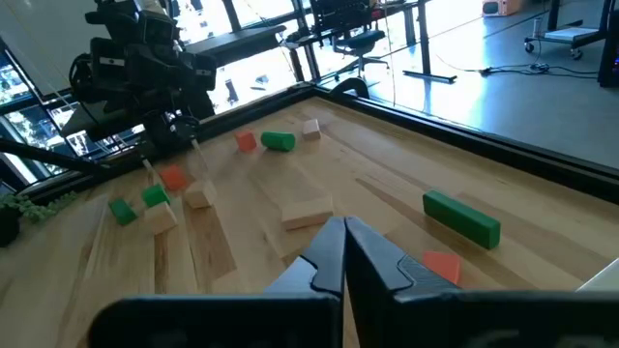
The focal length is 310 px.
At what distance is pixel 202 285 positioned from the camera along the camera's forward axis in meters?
0.326

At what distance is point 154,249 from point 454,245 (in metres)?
0.355

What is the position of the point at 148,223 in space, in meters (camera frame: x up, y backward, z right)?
(-0.066, -0.422, -0.227)

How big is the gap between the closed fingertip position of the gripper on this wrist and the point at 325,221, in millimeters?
258

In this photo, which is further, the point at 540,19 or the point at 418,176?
the point at 540,19

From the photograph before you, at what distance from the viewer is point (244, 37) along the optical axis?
3.717 ft

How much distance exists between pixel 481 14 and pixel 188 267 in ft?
17.796

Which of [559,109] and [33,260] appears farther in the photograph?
[559,109]

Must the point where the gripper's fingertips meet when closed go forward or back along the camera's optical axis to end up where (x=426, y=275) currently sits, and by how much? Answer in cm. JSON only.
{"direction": "back", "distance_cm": 4.4}

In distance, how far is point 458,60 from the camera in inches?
142.45

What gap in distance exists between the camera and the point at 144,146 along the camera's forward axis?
684 mm

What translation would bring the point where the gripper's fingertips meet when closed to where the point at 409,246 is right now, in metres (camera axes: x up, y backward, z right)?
(-0.050, -0.192, 0.079)

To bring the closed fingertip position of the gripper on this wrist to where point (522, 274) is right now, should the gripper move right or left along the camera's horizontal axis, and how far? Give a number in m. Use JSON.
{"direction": "right", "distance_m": 0.153}

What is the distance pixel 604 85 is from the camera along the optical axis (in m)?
2.356

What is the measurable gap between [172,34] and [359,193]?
424mm

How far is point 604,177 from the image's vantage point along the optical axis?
0.288 metres

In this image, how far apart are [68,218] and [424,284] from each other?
66.7cm

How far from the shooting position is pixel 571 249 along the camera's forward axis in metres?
0.254

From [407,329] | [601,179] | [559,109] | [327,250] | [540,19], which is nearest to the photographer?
[407,329]

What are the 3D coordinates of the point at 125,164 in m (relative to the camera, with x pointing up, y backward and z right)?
(0.022, -0.663, -0.406)

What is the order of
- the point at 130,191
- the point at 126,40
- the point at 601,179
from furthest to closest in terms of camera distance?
the point at 130,191 > the point at 126,40 > the point at 601,179

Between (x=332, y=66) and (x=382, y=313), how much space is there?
12.075 ft

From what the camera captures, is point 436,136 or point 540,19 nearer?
point 436,136

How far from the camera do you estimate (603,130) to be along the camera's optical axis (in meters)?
1.890

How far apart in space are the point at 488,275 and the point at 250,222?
0.883 feet

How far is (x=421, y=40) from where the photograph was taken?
11.161 ft

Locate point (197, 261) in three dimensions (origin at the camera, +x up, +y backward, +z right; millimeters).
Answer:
(-100, -361, -137)
